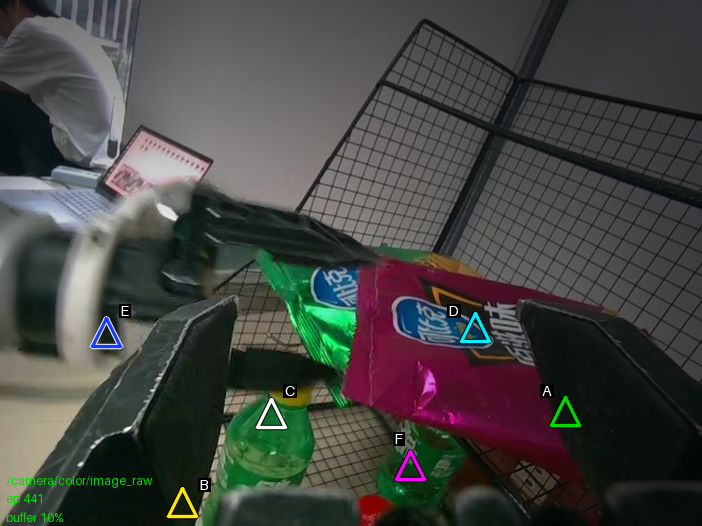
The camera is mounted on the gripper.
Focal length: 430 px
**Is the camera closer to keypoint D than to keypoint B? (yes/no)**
No.

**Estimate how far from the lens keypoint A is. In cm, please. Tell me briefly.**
8.4 centimetres.

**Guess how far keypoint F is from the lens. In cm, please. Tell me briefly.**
Roughly 35.7 centimetres.

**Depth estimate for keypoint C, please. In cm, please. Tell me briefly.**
Estimated at 27.5 centimetres.

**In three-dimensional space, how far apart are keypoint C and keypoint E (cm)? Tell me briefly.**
Somewhere around 14.3 centimetres.

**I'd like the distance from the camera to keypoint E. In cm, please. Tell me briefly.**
Close to 15.8 centimetres.

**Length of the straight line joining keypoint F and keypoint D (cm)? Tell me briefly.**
22.8 centimetres or so.

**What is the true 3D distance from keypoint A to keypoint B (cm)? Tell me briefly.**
I'd say 7.1 centimetres.

